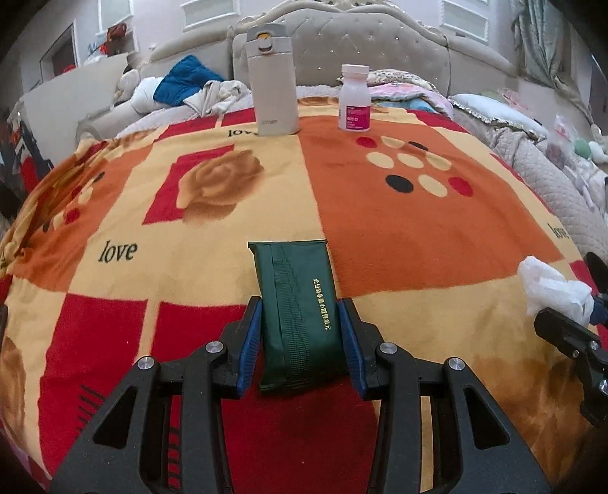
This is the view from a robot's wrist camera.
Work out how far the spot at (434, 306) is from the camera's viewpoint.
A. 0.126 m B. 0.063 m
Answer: A.
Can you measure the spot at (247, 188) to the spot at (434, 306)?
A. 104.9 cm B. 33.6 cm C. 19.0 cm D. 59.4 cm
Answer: C.
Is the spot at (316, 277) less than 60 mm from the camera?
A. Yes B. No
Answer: B.
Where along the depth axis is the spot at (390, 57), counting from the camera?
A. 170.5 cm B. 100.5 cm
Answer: B.
